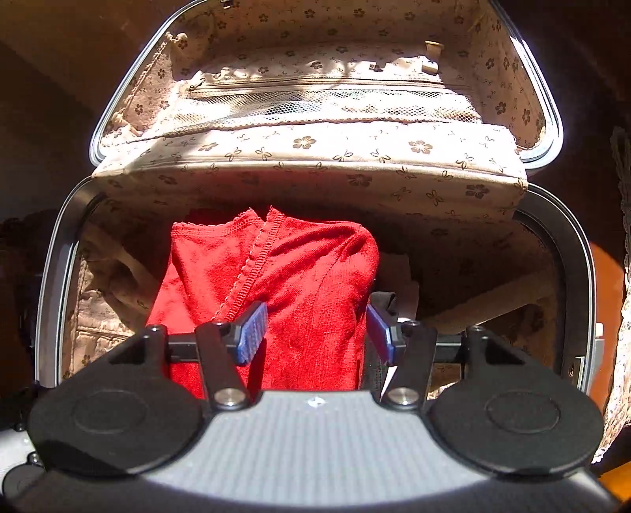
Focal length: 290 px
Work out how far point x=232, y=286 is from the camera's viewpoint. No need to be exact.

19 cm

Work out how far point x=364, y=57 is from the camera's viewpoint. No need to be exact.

33 cm

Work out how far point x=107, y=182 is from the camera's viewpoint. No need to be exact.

23 cm

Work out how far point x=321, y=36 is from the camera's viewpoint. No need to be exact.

36 cm

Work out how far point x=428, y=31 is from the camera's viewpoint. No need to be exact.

33 cm

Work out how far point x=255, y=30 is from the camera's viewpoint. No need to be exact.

38 cm

